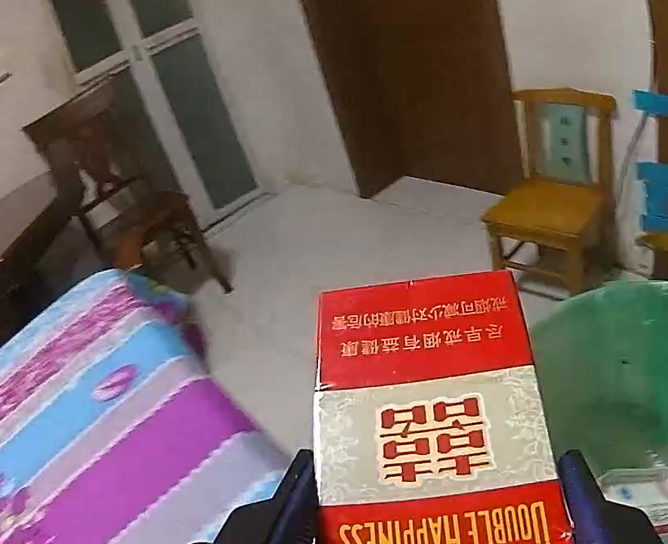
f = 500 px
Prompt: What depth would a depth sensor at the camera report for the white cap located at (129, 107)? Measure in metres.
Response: This image doesn't seem to have a white cap in it.

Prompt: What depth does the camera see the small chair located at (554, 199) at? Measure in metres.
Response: 1.170 m

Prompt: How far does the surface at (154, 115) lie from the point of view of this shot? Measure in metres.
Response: 2.164 m

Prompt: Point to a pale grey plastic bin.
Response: I don't see the pale grey plastic bin anywhere in the frame.

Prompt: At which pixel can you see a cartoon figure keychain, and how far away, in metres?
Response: I'd need a view that shows the cartoon figure keychain, and this one doesn't.

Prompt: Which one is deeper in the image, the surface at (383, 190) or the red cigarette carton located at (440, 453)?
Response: The surface at (383, 190)

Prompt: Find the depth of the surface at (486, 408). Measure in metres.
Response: 0.106 m

